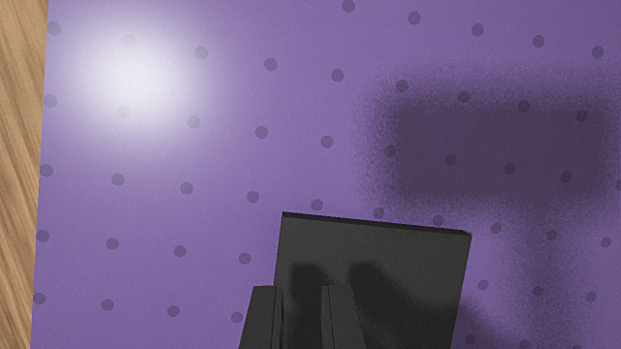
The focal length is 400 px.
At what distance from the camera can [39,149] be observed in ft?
0.490

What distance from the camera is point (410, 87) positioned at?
0.518 ft

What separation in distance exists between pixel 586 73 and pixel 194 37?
0.158 metres

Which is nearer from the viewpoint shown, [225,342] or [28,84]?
[28,84]

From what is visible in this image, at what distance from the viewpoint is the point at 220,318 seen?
0.166 m

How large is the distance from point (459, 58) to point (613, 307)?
0.447 ft

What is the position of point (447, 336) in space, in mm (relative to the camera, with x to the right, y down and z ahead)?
(58, 69, 167)

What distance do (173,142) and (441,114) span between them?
107mm

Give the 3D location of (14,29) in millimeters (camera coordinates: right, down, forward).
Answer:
(-106, -52, 142)

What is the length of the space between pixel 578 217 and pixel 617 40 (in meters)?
0.075

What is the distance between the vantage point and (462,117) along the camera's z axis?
0.162 meters

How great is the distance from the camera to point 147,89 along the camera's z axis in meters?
0.149

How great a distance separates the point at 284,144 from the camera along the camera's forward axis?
157 mm

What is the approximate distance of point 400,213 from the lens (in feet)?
0.544

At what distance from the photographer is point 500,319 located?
17.8cm

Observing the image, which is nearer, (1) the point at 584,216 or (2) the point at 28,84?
(2) the point at 28,84
